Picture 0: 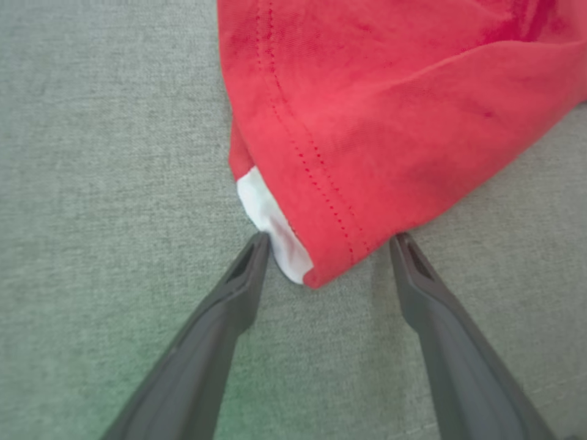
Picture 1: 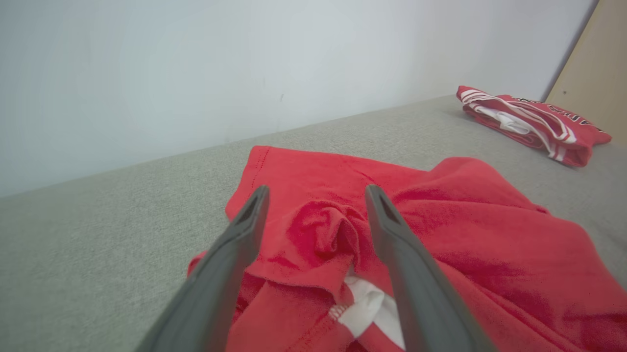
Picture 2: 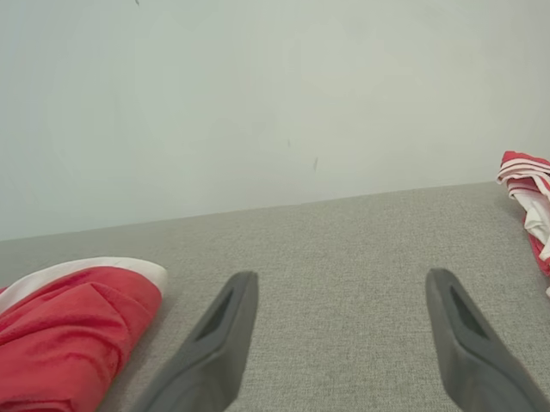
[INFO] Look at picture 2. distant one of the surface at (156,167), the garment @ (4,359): the surface at (156,167)
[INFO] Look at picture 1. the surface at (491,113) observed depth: 363 millimeters
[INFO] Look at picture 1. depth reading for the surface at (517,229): 134 millimeters
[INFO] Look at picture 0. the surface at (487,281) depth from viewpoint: 103 millimeters
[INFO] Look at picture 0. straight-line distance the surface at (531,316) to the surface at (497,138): 70 millimeters
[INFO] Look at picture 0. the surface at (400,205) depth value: 104 millimeters
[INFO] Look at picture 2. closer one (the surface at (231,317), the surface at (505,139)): the surface at (231,317)
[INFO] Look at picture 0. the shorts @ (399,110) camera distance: 106 millimeters
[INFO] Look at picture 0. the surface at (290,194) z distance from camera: 100 millimeters
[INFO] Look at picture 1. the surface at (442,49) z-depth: 611 millimeters
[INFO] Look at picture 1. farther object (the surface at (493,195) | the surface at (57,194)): the surface at (57,194)
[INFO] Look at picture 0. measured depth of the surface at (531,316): 100 millimeters
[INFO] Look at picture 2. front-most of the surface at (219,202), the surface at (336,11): the surface at (336,11)
